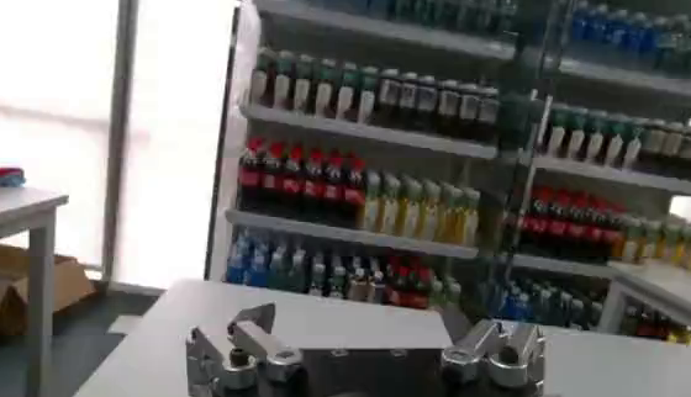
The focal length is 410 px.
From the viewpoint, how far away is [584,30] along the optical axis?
4.800ft

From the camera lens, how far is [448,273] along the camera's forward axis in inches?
63.38

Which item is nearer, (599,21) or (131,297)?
(599,21)

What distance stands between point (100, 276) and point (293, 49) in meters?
1.458

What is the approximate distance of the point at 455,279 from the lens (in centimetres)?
154.9

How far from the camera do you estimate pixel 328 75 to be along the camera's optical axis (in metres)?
1.386

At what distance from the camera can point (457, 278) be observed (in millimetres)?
1576

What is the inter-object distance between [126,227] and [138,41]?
0.883m

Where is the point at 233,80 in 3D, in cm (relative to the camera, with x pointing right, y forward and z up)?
(-34.7, 126.7, 36.5)

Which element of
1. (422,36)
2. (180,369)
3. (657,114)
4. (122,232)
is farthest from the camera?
(122,232)

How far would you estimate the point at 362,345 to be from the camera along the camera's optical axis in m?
0.512

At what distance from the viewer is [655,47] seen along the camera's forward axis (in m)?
1.479

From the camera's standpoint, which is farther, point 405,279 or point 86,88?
point 86,88

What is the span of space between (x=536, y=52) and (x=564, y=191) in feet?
2.109

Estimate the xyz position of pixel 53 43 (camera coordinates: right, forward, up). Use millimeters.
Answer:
(-1333, 1840, 706)

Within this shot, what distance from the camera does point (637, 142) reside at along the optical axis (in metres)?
1.484

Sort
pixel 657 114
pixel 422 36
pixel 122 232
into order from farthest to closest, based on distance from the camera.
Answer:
pixel 122 232
pixel 657 114
pixel 422 36

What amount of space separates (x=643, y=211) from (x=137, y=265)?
241.5cm

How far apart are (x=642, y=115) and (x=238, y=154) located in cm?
168.8

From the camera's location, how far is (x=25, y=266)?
184.1 cm

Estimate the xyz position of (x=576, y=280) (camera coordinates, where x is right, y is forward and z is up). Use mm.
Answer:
(952, 1676, -339)

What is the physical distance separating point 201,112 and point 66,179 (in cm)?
74.4

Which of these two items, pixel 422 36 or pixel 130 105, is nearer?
pixel 422 36
